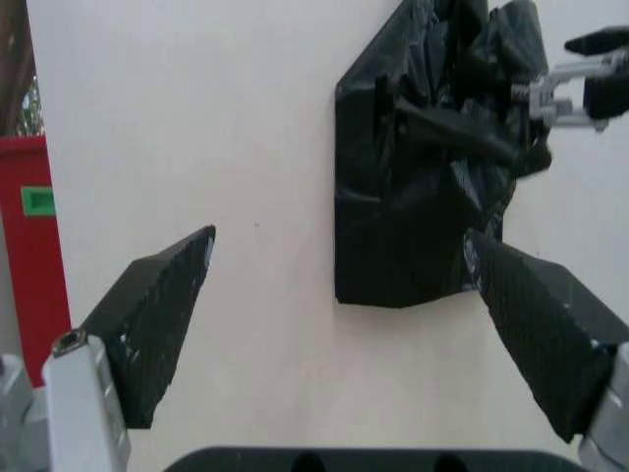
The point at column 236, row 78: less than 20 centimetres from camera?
no

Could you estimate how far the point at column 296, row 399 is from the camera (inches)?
The point at column 296, row 399 sits about 21.0 inches away.

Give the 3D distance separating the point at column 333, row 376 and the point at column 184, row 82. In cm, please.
roughly 40.9 centimetres

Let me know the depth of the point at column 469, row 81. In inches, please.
Somewhere near 15.5 inches.

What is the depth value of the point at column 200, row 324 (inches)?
About 19.3 inches from the camera.

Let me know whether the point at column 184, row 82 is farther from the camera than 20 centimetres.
yes

